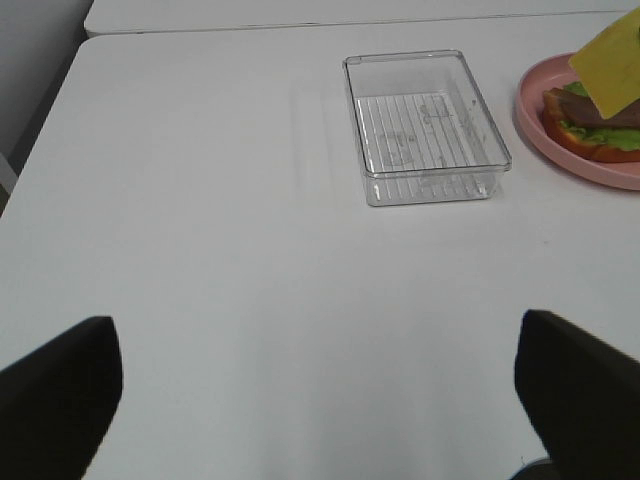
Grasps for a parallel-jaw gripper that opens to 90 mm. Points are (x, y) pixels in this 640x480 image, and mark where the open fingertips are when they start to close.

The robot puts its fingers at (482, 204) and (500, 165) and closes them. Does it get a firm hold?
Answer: No

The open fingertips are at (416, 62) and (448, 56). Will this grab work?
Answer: No

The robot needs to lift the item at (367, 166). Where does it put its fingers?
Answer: [[444, 111], [490, 107]]

